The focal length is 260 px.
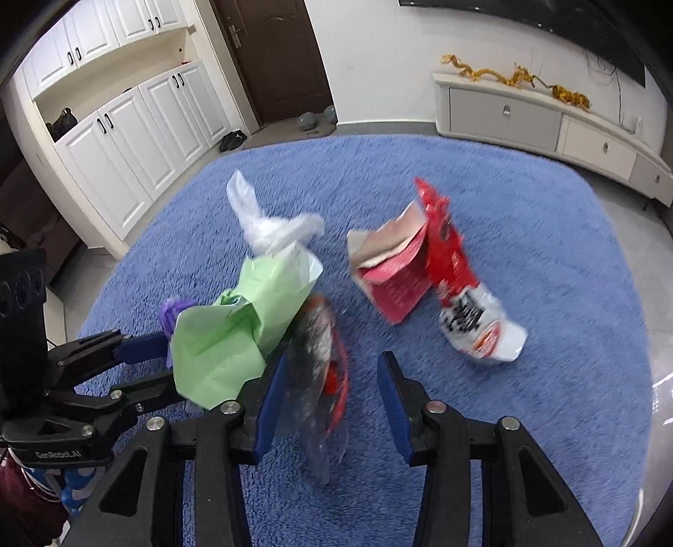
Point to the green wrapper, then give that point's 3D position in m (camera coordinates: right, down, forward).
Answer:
(236, 332), at (-0.041, 0.017, 0.105)

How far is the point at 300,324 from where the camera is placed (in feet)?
0.393

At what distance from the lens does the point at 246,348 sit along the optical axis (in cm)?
10.2

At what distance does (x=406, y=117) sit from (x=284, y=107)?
47.95 inches

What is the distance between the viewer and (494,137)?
0.872 m

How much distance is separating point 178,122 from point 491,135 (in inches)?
79.19

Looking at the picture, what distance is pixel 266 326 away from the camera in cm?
10.3

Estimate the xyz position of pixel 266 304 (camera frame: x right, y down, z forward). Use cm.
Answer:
(-2.7, 0.5, 10.5)

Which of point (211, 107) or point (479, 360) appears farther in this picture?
point (211, 107)

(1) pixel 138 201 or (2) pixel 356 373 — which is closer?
(2) pixel 356 373

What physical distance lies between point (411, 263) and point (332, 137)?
0.856ft

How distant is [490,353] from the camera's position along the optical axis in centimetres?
10.5

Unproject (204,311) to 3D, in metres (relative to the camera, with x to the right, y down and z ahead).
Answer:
(-0.054, 0.008, 0.100)

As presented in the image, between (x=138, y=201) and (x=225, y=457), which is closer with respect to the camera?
(x=225, y=457)

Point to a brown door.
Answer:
(273, 54)

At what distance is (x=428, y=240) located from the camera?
0.124 metres

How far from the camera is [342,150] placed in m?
0.269

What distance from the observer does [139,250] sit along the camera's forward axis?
268 mm

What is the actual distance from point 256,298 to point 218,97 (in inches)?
96.88
